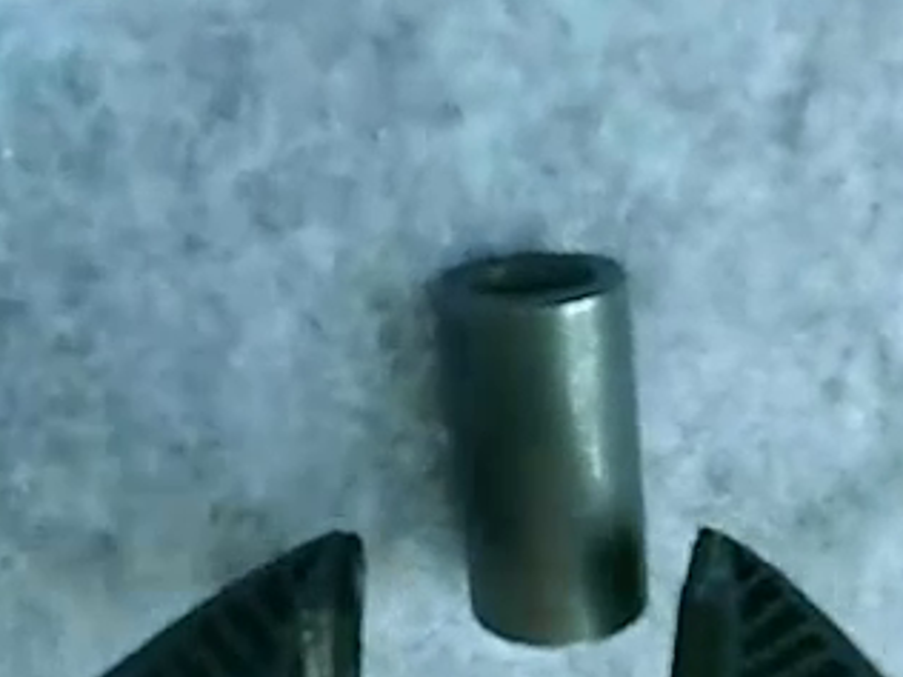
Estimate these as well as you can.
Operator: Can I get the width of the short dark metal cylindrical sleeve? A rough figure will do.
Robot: 18 millimeters.
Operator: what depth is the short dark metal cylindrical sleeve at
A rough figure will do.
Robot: 113 millimeters.
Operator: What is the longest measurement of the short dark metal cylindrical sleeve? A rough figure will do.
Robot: 37 millimeters.
